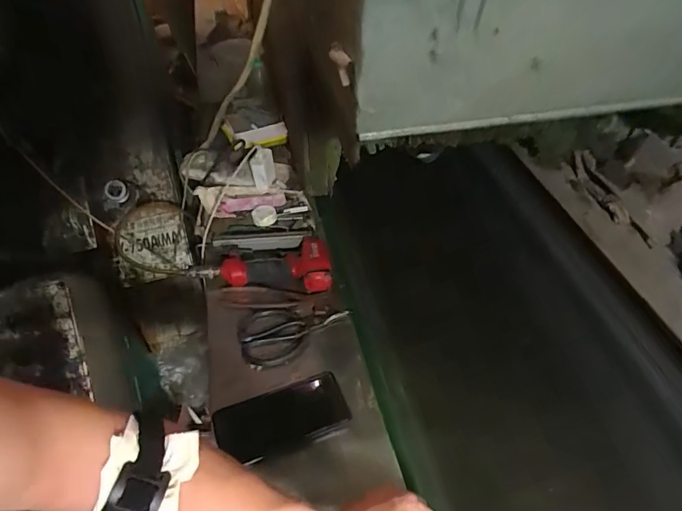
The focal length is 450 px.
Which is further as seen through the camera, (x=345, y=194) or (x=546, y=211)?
(x=345, y=194)

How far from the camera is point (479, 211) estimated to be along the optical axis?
1.082m

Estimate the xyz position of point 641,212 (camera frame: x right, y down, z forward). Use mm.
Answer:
(582, -83, 890)

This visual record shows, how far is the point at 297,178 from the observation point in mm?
1026

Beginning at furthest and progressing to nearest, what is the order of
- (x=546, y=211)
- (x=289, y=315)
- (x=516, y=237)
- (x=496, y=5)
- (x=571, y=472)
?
1. (x=516, y=237)
2. (x=546, y=211)
3. (x=289, y=315)
4. (x=571, y=472)
5. (x=496, y=5)

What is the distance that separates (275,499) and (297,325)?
0.350 meters

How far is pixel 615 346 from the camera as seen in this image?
589mm

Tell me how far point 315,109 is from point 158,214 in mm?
553

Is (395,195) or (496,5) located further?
(395,195)

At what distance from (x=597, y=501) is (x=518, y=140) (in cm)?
74.3

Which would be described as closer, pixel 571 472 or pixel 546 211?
pixel 571 472

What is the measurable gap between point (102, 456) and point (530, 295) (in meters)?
1.059

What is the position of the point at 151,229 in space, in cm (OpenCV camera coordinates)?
(-49.0, -6.8, 115.9)

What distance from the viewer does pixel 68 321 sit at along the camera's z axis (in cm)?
75.6

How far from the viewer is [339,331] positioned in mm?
707

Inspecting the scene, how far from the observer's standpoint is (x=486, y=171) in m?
1.029

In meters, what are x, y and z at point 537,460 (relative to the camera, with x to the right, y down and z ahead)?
(0.264, 0.276, 0.615)

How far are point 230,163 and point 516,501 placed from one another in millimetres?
1067

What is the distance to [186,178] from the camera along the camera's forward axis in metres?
1.171

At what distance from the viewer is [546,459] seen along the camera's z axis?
2.008 ft

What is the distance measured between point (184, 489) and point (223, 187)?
83.6cm

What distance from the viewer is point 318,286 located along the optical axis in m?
0.760

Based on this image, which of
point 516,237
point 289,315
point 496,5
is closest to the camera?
point 496,5
